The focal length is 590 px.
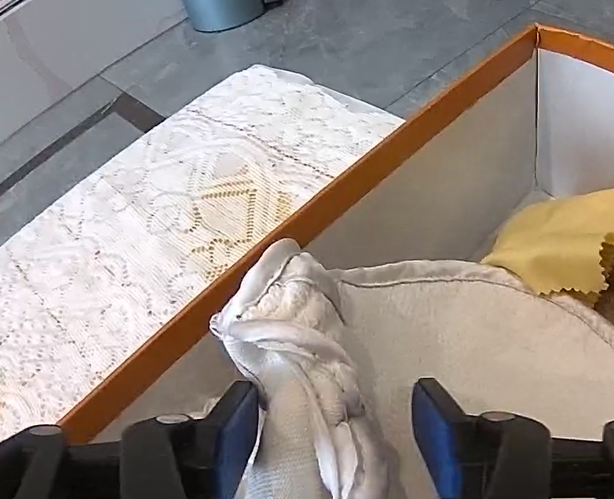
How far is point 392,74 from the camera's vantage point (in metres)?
1.157

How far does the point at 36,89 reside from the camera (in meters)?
1.449

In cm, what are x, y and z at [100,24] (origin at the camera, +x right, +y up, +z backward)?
(-57.6, 62.1, -147.9)

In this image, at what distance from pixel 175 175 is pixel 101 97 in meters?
1.166

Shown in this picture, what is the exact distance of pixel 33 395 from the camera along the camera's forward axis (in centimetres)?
30.8

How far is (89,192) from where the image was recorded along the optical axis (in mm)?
424

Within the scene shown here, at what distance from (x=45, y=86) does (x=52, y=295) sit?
1324 millimetres

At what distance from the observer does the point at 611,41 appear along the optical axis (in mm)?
1081

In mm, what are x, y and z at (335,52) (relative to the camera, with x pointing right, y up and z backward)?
(61, 441, -1267)

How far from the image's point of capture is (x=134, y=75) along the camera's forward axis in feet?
4.764

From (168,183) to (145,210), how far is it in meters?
0.027

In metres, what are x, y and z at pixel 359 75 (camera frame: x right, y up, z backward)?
(0.106, 0.362, -1.181)

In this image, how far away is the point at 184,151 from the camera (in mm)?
423

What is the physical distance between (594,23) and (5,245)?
1.244 metres

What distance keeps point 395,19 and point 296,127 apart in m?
1.040

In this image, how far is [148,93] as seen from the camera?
136.7cm

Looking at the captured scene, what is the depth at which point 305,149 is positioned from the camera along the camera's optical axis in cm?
38.5

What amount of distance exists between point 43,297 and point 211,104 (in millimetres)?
201
